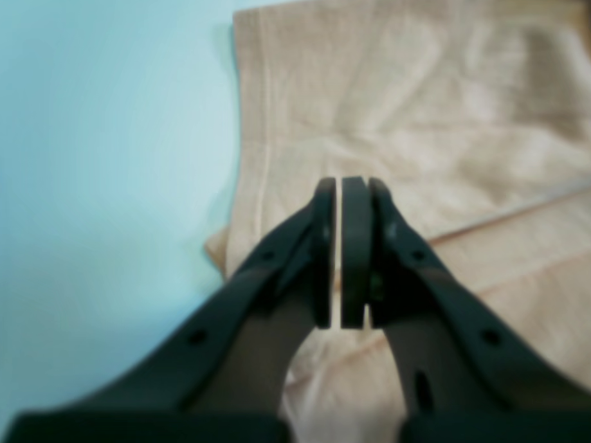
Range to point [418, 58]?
167 millimetres
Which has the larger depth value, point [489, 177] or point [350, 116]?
point [350, 116]
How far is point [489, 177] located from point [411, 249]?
99 millimetres
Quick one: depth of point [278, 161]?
210 millimetres
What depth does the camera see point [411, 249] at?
84 millimetres
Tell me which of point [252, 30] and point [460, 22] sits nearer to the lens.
point [460, 22]
